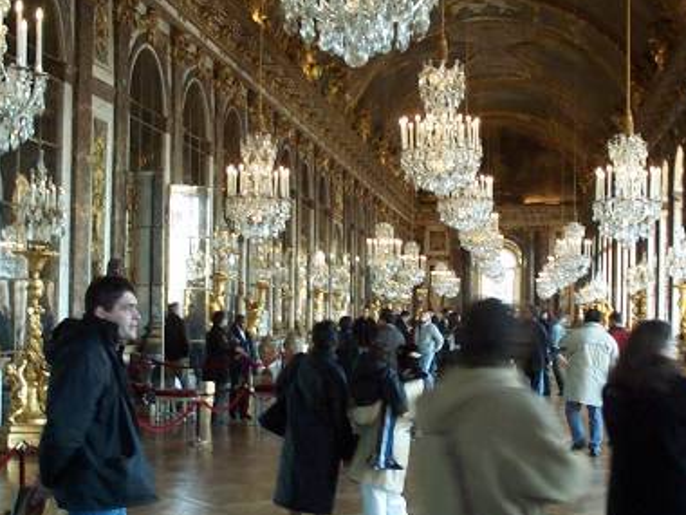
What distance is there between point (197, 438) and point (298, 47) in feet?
50.0

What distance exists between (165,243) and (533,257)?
36.8m

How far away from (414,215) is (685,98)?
98.1 ft

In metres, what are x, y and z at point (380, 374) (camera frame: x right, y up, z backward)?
(0.20, -0.63, -6.43)

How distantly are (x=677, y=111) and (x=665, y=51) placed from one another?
146cm

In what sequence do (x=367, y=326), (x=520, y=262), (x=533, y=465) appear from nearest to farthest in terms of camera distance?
(x=533, y=465), (x=367, y=326), (x=520, y=262)

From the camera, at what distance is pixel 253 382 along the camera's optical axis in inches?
697

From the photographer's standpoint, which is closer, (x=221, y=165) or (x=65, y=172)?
(x=65, y=172)

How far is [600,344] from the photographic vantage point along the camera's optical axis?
37.2ft

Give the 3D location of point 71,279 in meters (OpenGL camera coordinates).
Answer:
(-3.11, -0.25, -13.76)

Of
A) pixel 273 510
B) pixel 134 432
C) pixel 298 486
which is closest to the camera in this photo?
pixel 134 432

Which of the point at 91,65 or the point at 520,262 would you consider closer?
the point at 91,65

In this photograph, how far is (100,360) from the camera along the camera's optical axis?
14.2 feet

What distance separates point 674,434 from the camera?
4.31m

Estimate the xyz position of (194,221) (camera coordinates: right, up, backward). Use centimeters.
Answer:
(-209, 51, -1679)

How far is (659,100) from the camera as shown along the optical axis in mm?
26108

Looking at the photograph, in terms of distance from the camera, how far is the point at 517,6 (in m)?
31.4

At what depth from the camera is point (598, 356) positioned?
11383mm

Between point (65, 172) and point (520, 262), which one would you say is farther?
point (520, 262)

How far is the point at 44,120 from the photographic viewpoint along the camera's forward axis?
13.3 metres

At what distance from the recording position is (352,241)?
35730mm

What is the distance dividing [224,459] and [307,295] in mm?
16328

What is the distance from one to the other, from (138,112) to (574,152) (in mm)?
35149
